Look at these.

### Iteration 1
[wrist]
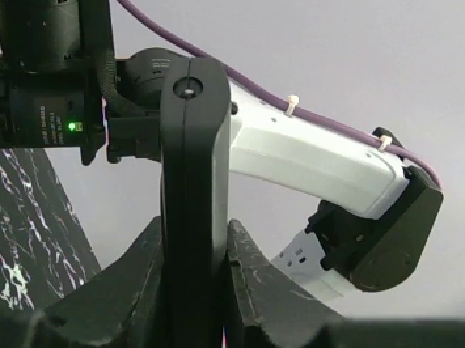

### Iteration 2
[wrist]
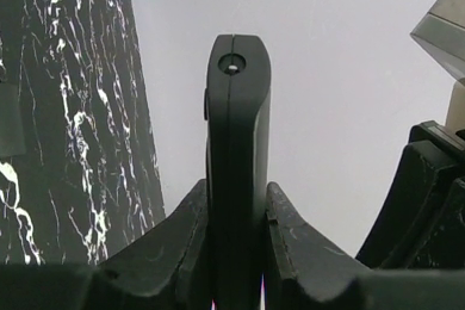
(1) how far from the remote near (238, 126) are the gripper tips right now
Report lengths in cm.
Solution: approximately 6 centimetres
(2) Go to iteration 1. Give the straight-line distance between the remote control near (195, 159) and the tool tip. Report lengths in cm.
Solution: approximately 6 centimetres

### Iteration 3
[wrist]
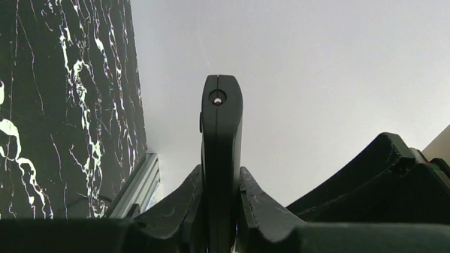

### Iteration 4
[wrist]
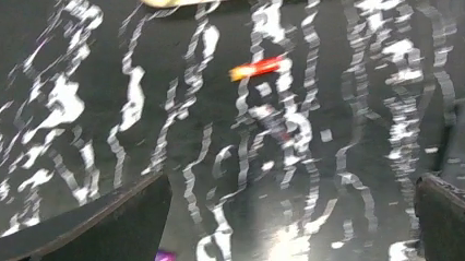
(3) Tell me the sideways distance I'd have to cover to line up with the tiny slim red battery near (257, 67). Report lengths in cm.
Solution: left: 3 centimetres
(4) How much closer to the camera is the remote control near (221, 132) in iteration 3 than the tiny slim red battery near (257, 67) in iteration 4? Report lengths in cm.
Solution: 29 centimetres
